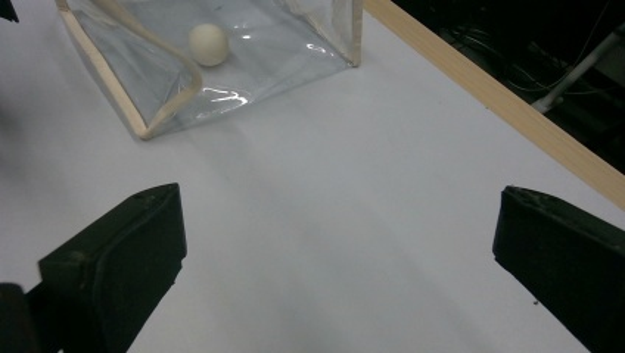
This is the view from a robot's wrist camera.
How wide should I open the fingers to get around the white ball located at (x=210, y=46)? Close to 3.9 cm.
